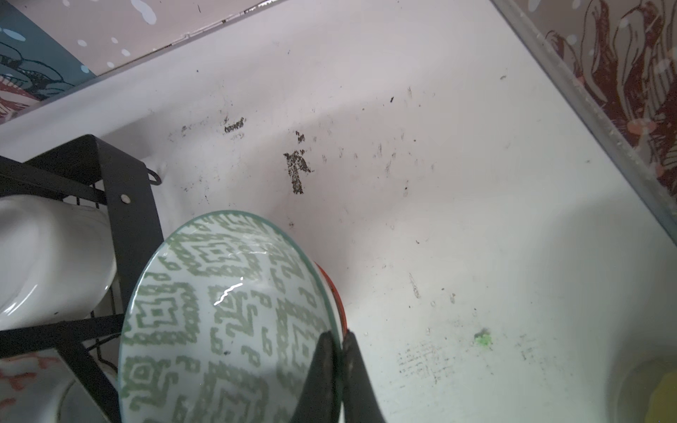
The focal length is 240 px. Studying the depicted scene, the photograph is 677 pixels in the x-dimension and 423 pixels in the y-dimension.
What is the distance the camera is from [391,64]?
275 mm

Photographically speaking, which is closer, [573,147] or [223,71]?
[573,147]

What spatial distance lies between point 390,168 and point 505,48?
18.8 cm

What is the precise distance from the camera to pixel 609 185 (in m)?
0.22

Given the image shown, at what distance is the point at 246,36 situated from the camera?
0.30 metres

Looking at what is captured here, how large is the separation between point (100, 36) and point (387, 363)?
0.50 metres

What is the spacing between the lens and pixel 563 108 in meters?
0.24

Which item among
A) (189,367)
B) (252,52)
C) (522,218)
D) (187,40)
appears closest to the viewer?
(189,367)

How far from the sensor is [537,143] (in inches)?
9.38

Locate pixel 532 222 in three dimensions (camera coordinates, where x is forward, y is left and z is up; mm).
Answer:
(222, -179, -10)

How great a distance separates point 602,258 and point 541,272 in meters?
0.05

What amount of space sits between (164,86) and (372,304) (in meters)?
0.35

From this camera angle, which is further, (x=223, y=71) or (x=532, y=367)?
(x=223, y=71)

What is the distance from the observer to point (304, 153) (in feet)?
0.85

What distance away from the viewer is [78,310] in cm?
19.5

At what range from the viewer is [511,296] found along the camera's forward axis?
20.9 centimetres

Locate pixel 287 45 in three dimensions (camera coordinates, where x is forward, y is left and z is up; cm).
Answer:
(29.6, 6.5, 19.5)

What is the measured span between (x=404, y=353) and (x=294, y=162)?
0.20m

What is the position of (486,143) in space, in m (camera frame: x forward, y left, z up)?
(0.243, -0.150, 0.065)

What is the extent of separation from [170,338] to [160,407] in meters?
0.03

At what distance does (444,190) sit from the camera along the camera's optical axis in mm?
236

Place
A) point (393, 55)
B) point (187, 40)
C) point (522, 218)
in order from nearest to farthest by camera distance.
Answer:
point (522, 218) < point (393, 55) < point (187, 40)

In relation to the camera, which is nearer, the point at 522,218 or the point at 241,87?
the point at 522,218
